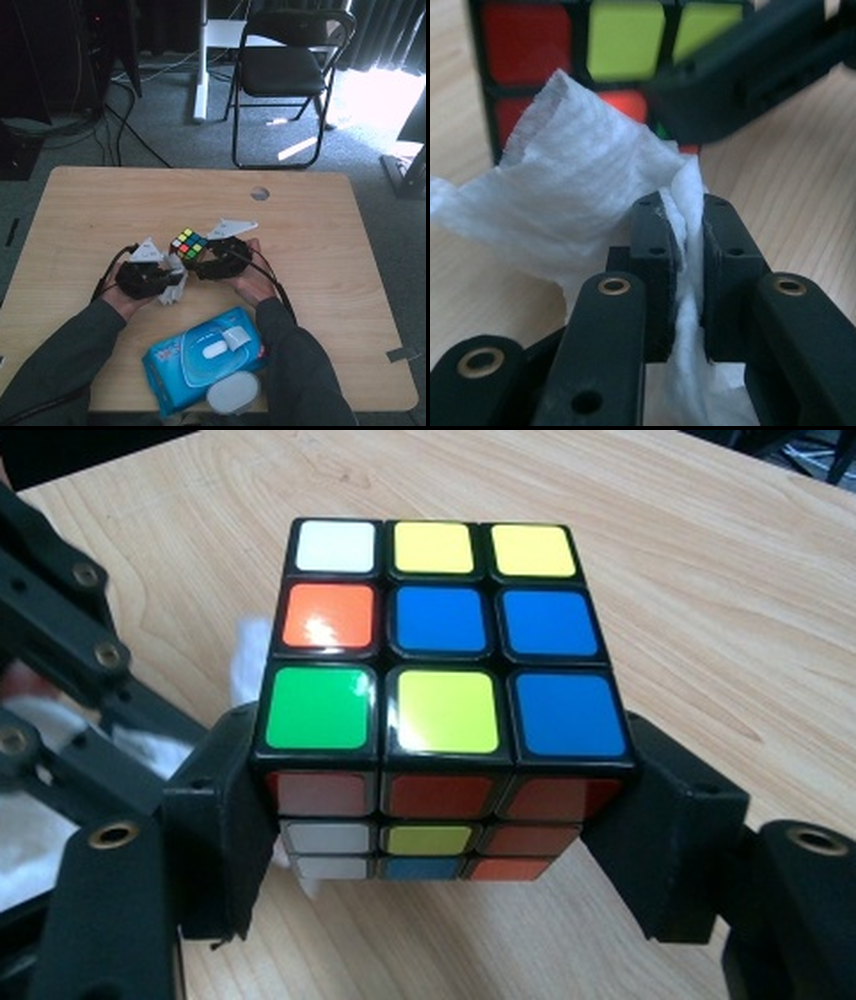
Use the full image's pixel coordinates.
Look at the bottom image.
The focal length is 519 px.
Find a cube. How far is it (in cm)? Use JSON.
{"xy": [438, 650], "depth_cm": 7.4}
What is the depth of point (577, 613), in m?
0.078
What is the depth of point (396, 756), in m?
0.065
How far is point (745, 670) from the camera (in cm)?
20.9
